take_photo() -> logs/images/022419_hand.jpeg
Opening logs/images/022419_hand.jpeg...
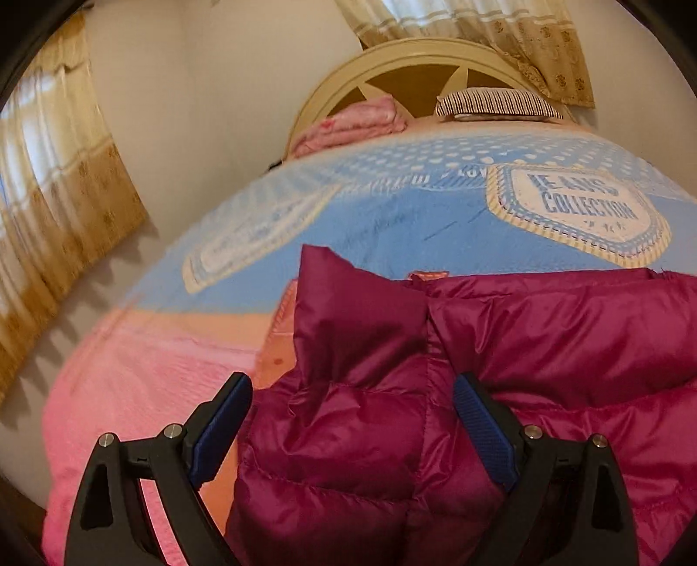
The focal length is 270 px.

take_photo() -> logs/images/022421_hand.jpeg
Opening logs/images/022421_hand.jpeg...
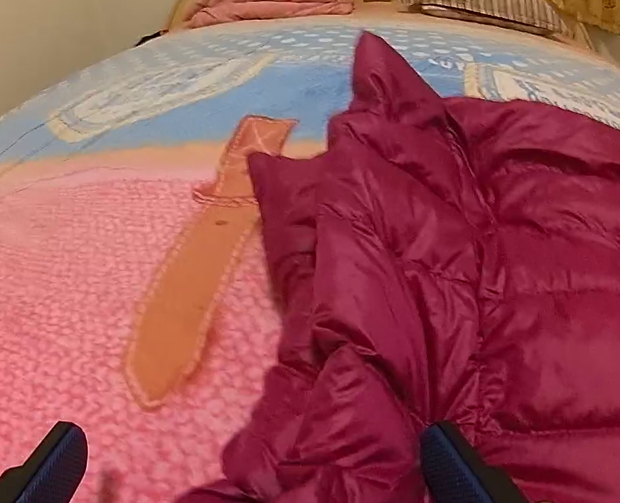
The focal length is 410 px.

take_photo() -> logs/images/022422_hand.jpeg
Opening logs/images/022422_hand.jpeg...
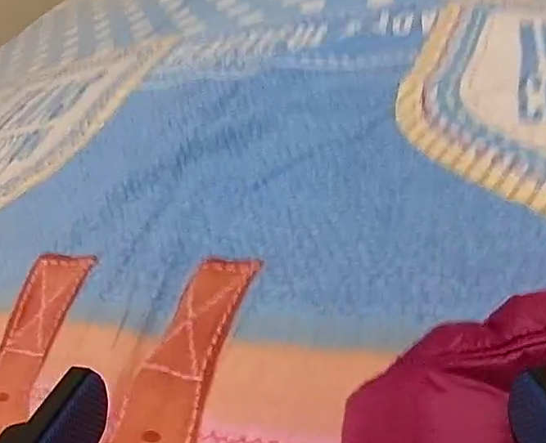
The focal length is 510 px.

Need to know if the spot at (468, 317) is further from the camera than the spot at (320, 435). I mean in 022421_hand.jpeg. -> yes
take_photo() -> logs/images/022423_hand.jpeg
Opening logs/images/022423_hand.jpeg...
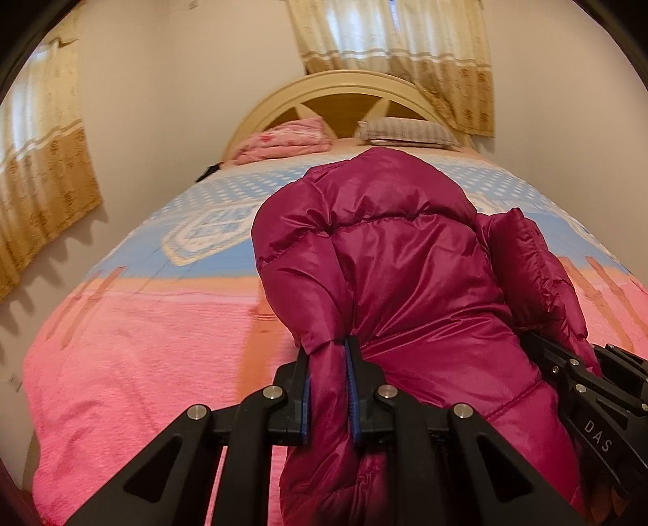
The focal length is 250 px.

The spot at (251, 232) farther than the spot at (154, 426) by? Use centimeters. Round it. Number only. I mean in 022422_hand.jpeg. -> 7
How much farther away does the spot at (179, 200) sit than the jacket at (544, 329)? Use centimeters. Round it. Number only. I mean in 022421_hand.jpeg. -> 14
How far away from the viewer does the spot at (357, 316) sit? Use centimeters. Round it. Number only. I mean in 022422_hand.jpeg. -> 21
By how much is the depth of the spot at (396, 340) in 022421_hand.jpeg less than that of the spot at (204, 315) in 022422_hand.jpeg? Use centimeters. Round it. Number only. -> 13
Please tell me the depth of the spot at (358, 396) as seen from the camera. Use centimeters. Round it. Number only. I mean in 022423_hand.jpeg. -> 7
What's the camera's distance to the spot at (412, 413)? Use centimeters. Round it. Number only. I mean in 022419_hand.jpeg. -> 9
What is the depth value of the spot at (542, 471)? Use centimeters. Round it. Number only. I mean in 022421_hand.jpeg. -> 8
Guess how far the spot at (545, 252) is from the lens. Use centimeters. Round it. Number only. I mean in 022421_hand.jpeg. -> 13
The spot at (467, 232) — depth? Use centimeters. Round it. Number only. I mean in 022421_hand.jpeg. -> 14
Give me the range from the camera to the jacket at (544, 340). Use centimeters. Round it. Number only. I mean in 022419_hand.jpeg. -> 9
